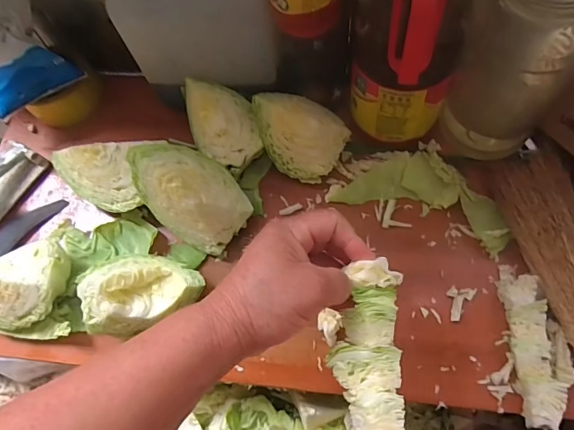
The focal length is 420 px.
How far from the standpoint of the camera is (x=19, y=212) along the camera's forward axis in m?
0.55

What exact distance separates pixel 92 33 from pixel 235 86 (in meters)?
0.22

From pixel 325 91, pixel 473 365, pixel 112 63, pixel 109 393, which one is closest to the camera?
pixel 109 393

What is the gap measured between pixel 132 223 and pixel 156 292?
0.10 meters

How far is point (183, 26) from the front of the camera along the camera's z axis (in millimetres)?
454

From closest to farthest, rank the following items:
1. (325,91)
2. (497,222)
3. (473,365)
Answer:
1. (473,365)
2. (497,222)
3. (325,91)

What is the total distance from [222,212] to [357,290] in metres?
0.21

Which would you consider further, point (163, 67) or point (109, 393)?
point (163, 67)

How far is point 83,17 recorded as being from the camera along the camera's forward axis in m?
0.55

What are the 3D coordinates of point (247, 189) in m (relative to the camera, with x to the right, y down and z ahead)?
(-0.048, -0.032, 0.521)

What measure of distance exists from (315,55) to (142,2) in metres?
0.20

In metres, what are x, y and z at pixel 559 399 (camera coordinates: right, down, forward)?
(0.251, 0.169, 0.368)

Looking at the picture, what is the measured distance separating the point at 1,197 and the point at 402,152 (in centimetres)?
50.7

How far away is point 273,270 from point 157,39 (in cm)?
33.2

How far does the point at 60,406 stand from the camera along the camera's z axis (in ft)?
0.71

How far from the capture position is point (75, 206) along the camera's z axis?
1.793 feet

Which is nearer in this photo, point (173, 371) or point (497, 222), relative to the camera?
point (173, 371)

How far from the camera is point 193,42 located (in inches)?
18.43

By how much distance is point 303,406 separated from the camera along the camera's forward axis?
0.46 metres

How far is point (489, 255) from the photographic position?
45.8cm

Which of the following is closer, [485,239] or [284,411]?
[485,239]

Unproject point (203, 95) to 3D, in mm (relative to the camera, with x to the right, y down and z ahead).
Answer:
(-98, -141, 497)

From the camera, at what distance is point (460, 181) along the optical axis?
19.09 inches
